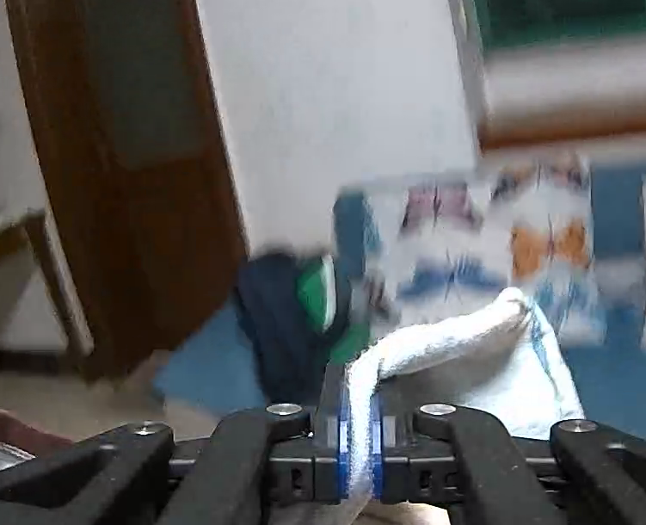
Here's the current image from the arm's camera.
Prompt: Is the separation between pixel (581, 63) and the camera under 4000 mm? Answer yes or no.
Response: yes

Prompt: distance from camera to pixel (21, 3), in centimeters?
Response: 219.5 cm

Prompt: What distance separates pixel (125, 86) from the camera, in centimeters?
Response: 246.5 cm

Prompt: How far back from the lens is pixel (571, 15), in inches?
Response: 86.8 in

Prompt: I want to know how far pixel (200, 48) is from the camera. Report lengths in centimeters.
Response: 201.9 cm

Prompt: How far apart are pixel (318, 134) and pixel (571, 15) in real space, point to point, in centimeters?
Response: 112.2 cm

